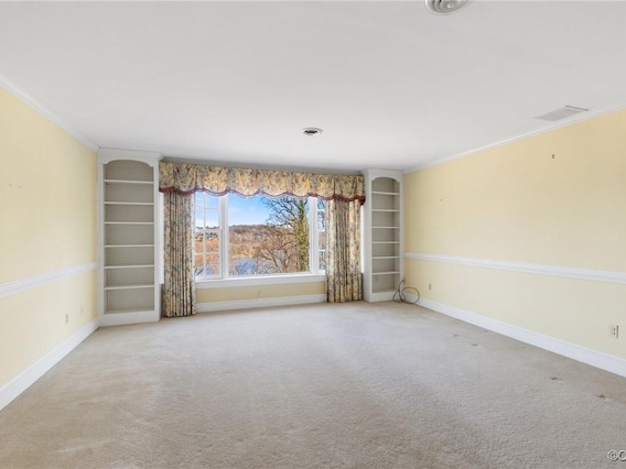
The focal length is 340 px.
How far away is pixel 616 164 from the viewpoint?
9.80ft

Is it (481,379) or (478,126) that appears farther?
(478,126)

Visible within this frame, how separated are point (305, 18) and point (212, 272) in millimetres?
4527

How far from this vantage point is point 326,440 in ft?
6.91

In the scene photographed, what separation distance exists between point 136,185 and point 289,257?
106 inches

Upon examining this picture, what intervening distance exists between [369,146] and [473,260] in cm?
214

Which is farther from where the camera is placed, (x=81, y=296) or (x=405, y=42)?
(x=81, y=296)

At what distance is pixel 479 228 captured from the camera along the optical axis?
180 inches

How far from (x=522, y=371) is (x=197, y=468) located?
2.82m

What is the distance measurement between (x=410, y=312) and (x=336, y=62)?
4.10 metres

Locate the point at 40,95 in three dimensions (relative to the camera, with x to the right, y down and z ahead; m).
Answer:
(-2.29, -1.17, 2.93)

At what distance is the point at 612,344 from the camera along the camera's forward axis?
3028 mm

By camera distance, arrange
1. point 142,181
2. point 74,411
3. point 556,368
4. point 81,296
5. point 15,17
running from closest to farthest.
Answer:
1. point 15,17
2. point 74,411
3. point 556,368
4. point 81,296
5. point 142,181

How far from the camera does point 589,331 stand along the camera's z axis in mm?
3216

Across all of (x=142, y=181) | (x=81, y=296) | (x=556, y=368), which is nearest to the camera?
(x=556, y=368)

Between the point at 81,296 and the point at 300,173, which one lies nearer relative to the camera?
the point at 81,296

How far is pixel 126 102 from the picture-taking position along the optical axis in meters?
3.08

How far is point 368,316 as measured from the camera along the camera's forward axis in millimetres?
5107

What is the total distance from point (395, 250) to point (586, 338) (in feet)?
11.6

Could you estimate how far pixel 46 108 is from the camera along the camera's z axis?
10.5ft

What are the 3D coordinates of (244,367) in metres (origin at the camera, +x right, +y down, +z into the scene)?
(-0.66, 1.27, 3.27)

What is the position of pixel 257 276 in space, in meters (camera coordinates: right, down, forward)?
(-0.94, 0.72, 5.82)

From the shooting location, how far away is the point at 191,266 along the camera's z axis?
526 centimetres
